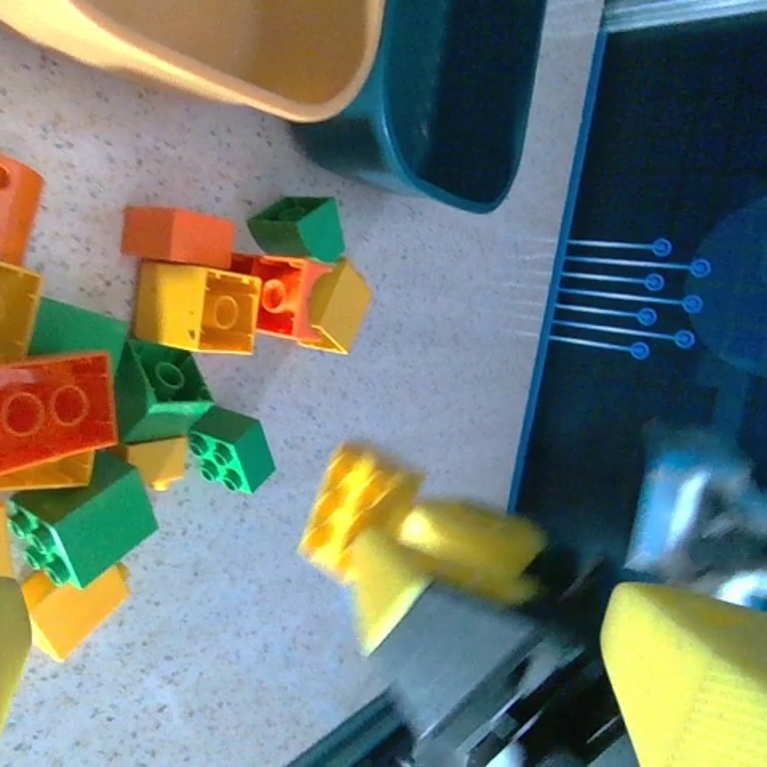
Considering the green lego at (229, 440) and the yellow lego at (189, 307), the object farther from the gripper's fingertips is the green lego.
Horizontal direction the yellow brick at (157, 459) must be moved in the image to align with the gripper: right.
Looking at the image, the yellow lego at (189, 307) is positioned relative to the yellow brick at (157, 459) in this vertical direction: up.
